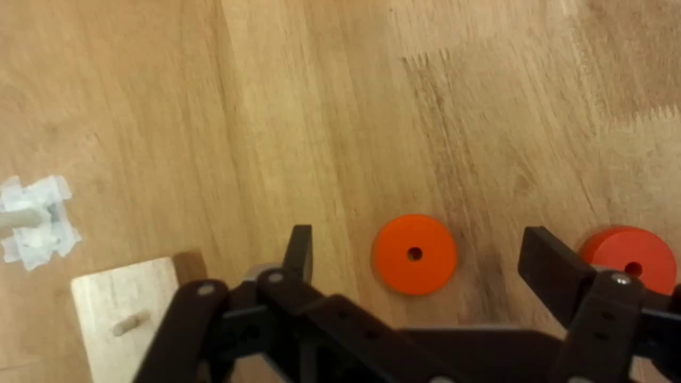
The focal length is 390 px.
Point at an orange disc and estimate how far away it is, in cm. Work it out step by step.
Location: (415, 248)
Opposite edges: (374, 254), (456, 254)
Span in the image = 456 - 374 = 82 px
True span ≈ 3.7 cm
Depth = focal length * true span / span in the image = 390 * 3.7 / 82 = 17.6 cm
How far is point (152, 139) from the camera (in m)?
0.195
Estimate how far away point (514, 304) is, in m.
0.182
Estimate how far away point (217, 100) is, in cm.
19.2
